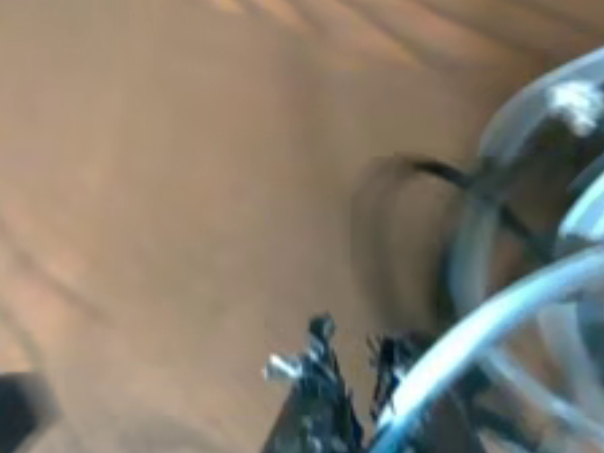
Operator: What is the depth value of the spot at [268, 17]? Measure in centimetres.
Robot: approximately 42.3 centimetres
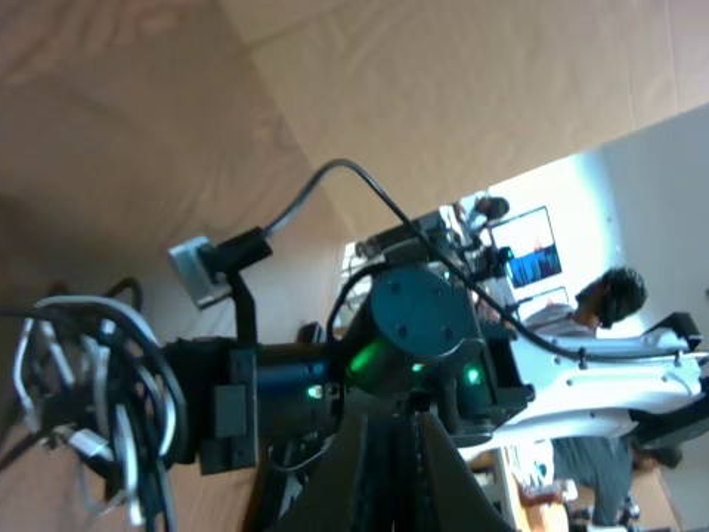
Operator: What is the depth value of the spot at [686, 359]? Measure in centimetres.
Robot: approximately 35.5 centimetres
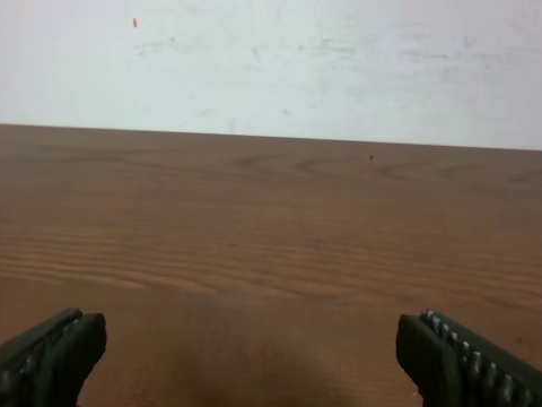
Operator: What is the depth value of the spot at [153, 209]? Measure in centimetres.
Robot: approximately 42.1 centimetres
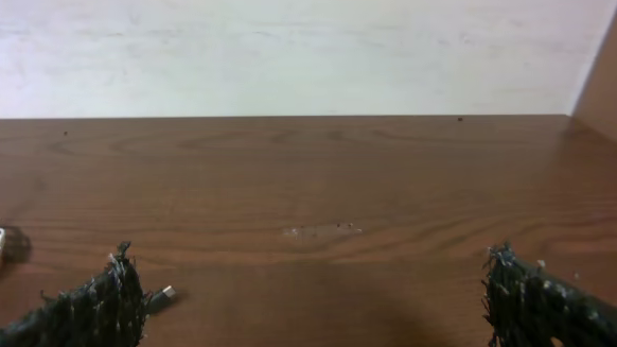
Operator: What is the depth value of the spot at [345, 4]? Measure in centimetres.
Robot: approximately 52.0 centimetres
